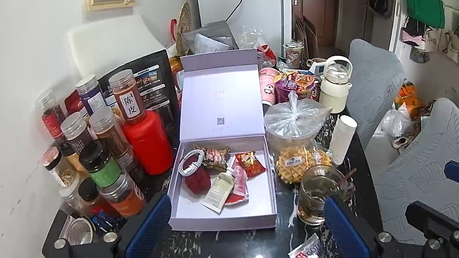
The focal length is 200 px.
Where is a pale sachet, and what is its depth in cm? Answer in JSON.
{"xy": [217, 193], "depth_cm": 42.8}
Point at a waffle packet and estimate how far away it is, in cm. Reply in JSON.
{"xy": [294, 165], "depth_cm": 44.5}
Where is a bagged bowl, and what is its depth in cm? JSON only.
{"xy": [292, 123], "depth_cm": 47.0}
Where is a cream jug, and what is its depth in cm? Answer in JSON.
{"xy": [335, 87], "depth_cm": 57.6}
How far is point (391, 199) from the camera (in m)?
0.523
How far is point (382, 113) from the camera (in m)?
0.600
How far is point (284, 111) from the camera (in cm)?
49.8
